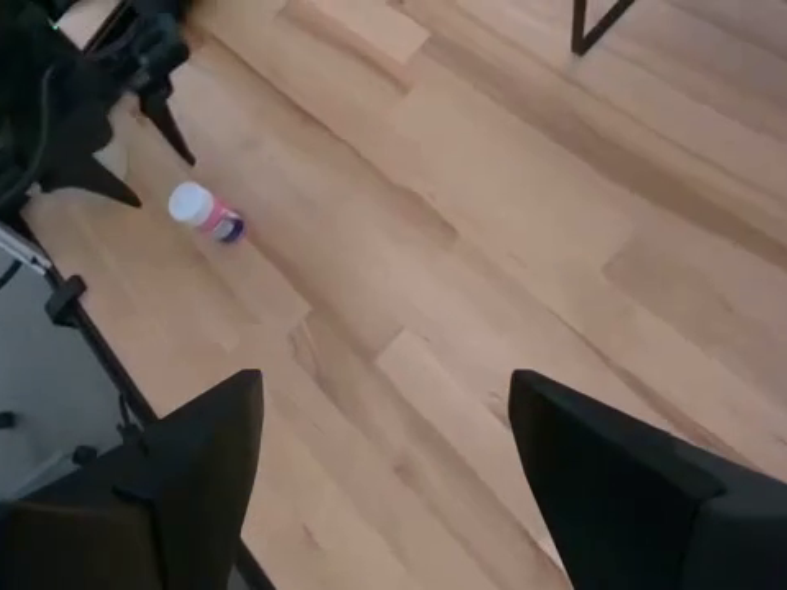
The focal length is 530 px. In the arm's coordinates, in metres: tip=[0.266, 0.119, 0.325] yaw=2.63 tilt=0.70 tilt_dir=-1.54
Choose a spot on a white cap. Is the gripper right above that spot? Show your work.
White cap: pixel (191, 204)
Spot straight below the gripper: (530, 411)
Error right in the image ≈ -0.274 m
Error up in the image ≈ 0.187 m
Image right, in the arm's axes = (cos(yaw), sin(yaw)) = (cos(2.63), sin(2.63)) = (-0.872, 0.490)
Image up, in the arm's axes = (-sin(yaw), cos(yaw)) = (-0.490, -0.872)
Move = error right × image right + error up × image up = -0.274 × (-0.872, 0.490) + 0.187 × (-0.490, -0.872) = (0.147, -0.297) m
New position = tip + move = (0.266, 0.119) + (0.147, -0.297) = (0.413, -0.178) m
Distance to move = √(0.147² + (-0.297)²) = 0.331 m
Lined up (within 0.02 m)? 0.331 ≥ 0.02, so no
